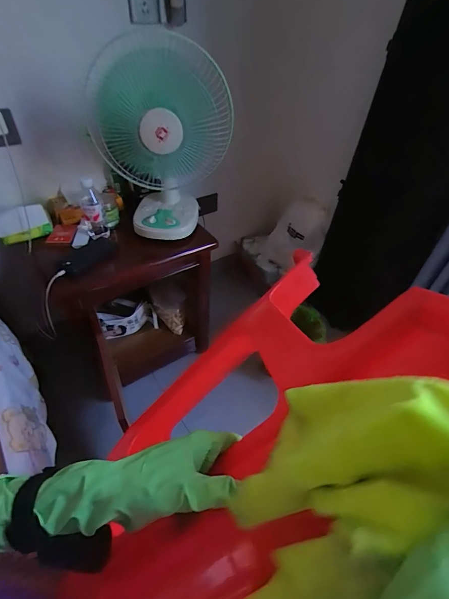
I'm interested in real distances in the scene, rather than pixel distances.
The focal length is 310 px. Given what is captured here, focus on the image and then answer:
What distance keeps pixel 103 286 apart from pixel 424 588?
2.719 ft

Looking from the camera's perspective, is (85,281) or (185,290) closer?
(85,281)

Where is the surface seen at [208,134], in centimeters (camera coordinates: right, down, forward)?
(-3.8, -38.8, 73.9)

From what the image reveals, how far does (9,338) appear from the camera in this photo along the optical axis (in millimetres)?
829

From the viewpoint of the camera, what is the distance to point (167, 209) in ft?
3.238

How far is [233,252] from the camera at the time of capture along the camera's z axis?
1674 millimetres

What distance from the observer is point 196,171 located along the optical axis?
81.2cm

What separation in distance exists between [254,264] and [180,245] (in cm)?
72.3

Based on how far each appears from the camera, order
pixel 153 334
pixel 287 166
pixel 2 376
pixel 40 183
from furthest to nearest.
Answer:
pixel 287 166, pixel 153 334, pixel 40 183, pixel 2 376

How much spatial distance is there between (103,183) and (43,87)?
0.411 metres

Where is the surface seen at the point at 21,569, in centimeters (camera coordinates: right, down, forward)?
(-23.6, 31.4, 35.9)

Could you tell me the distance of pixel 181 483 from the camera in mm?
237

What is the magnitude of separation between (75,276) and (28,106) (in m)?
0.408

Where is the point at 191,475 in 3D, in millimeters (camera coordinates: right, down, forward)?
(-26, 138, 244)

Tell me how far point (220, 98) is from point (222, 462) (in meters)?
0.699

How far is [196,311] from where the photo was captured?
1.192m

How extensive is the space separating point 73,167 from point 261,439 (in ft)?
3.373

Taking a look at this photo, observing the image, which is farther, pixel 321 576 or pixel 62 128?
pixel 62 128

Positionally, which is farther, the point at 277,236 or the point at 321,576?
the point at 277,236

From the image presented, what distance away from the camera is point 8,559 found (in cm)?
36.1

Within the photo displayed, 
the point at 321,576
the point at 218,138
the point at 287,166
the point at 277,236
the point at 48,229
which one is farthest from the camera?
the point at 287,166

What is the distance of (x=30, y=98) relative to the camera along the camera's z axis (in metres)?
0.704

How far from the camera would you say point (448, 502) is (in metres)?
0.159
